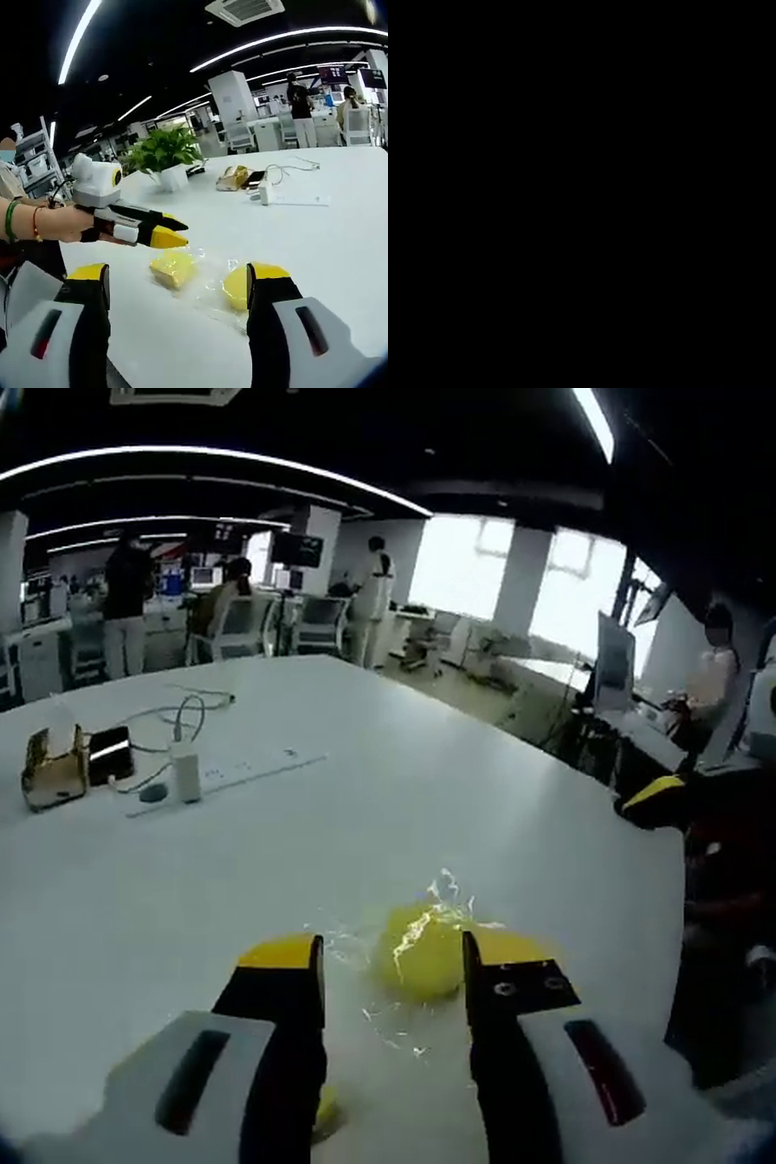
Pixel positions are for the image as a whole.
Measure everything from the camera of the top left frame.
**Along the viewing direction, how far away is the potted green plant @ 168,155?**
The potted green plant @ 168,155 sits about 785 mm away.

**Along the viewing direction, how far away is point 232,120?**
Point 232,120 sits about 5152 mm away.

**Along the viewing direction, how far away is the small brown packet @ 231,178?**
The small brown packet @ 231,178 sits about 656 mm away.

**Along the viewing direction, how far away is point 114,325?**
Point 114,325 sits about 244 mm away.

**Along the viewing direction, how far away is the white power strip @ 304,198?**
The white power strip @ 304,198 sits about 455 mm away.

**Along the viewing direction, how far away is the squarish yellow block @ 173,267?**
The squarish yellow block @ 173,267 sits about 331 mm away.

